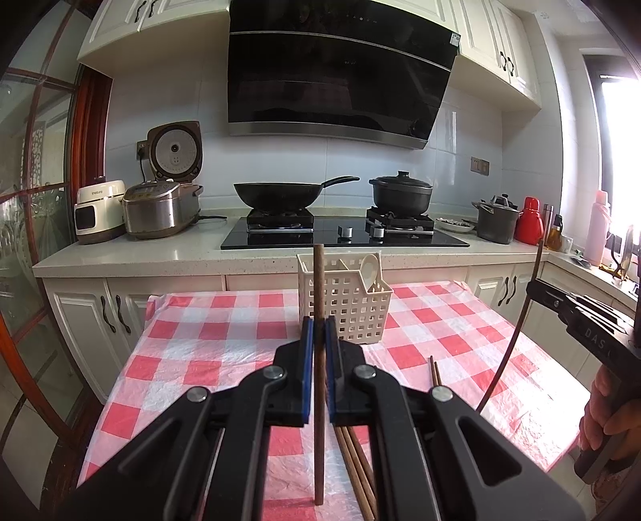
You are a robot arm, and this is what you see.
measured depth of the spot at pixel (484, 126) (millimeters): 1151
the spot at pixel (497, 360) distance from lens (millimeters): 358
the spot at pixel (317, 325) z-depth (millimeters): 126
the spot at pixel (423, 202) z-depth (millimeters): 839
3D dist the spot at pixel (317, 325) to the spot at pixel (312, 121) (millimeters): 1007
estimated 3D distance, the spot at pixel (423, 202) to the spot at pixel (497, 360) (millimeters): 633
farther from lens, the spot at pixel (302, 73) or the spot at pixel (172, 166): spot at pixel (172, 166)
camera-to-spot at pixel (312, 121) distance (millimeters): 915
